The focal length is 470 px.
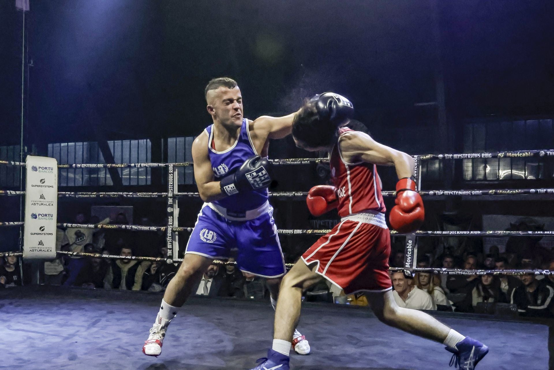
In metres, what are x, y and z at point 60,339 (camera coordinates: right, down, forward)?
(-1.02, 0.72, 2.20)

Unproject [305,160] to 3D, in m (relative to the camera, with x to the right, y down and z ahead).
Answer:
(0.18, -0.16, 3.03)

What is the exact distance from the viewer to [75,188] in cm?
991

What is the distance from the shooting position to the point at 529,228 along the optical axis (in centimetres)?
614

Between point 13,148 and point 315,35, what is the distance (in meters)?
6.93

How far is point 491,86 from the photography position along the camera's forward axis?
6.79 m

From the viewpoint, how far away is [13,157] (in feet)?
33.0

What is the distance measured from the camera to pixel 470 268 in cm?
422

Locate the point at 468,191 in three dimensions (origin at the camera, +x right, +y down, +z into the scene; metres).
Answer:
(1.11, 0.04, 2.71)

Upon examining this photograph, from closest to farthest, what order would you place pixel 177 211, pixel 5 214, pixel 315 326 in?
pixel 315 326 → pixel 177 211 → pixel 5 214

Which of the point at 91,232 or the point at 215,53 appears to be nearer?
the point at 91,232

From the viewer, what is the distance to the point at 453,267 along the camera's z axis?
436 cm

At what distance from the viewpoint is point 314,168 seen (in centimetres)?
739

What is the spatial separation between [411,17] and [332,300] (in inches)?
160

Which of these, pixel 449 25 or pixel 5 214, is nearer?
pixel 449 25

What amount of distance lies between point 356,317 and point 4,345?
1779 millimetres

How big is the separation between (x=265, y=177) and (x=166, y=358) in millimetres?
847

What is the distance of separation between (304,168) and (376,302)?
5931 mm

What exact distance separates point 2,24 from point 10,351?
18.7 feet

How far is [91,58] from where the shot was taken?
7789 mm

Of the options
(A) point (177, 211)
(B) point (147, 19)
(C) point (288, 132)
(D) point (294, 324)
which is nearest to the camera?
(D) point (294, 324)

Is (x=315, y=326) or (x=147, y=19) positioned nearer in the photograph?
(x=315, y=326)

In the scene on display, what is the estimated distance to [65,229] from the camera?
575 cm
